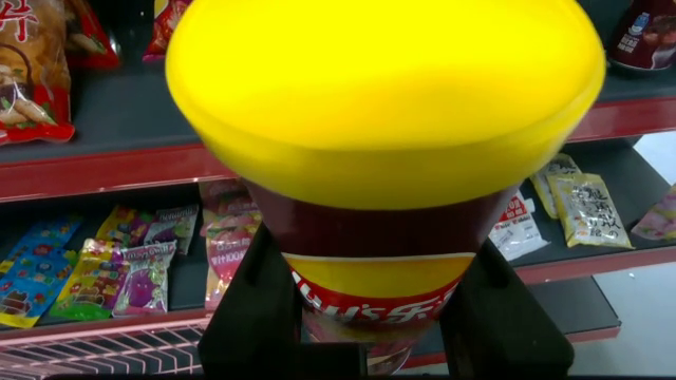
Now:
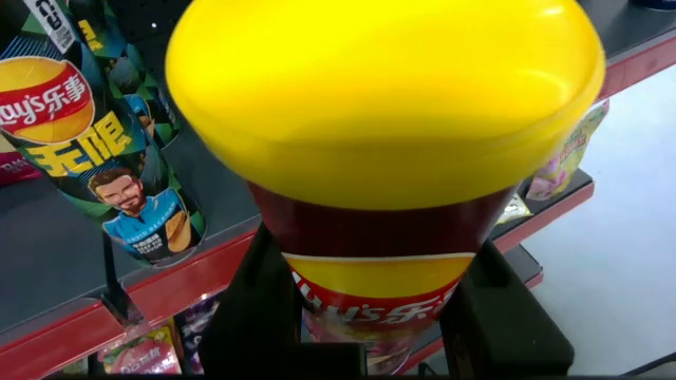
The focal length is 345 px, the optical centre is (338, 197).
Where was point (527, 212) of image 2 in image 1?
[628, 245]
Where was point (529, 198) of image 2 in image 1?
[634, 233]
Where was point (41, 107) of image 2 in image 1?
out of view
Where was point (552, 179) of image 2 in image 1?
[671, 219]
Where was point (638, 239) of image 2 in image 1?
out of view
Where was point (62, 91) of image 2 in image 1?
out of view
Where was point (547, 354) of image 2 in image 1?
on the gripper
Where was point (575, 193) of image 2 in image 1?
out of view
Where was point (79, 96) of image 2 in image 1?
out of view
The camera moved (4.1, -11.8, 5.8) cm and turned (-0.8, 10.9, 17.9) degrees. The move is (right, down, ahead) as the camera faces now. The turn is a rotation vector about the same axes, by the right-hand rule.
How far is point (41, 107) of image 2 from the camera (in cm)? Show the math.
In image 1: out of view, so can't triangulate
Depth ≈ 15.6 cm
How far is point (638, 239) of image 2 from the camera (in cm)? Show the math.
In image 1: out of view, so can't triangulate
Depth ≈ 125.8 cm
